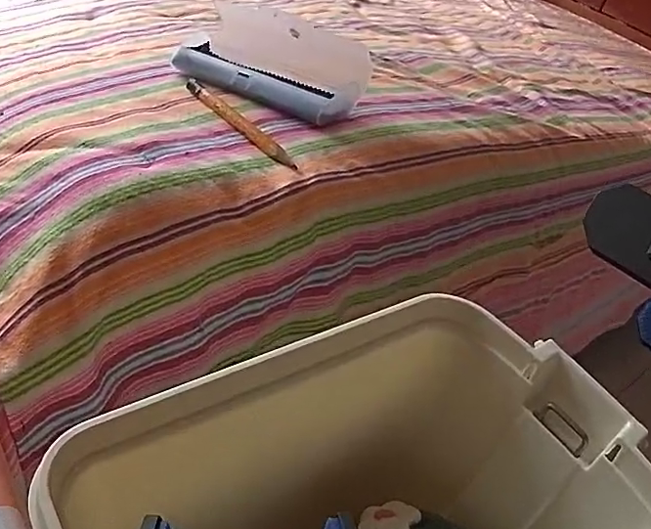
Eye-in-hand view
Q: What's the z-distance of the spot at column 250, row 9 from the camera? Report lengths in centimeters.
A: ~48 cm
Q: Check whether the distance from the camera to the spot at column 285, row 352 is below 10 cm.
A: No
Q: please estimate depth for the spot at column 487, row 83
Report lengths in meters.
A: ~0.64 m
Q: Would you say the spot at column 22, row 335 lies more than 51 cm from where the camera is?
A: No
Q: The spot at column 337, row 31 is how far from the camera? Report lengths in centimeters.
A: ~72 cm
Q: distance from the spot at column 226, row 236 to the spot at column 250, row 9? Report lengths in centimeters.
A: ~25 cm
